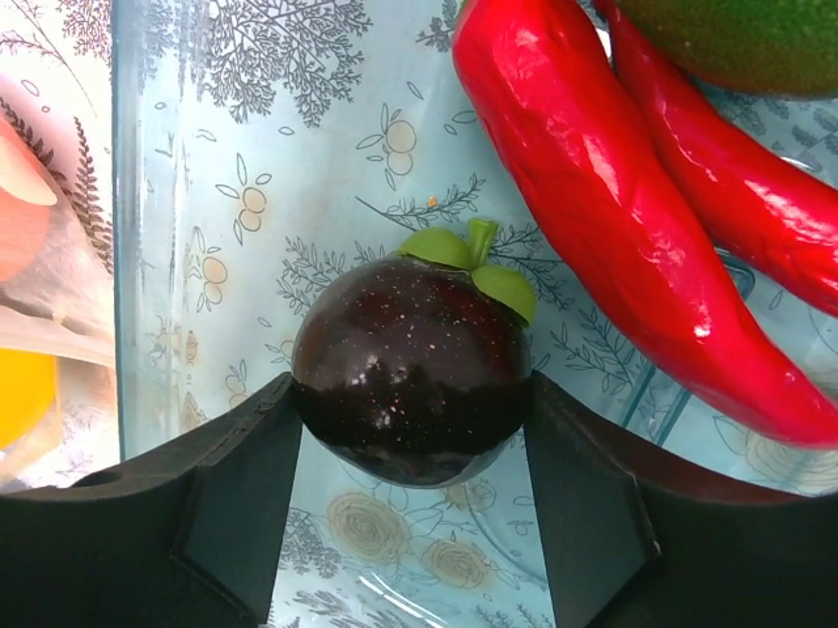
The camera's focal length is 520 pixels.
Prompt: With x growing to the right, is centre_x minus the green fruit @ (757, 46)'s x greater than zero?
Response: No.

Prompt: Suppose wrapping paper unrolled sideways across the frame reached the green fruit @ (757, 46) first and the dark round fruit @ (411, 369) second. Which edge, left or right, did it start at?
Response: Right.

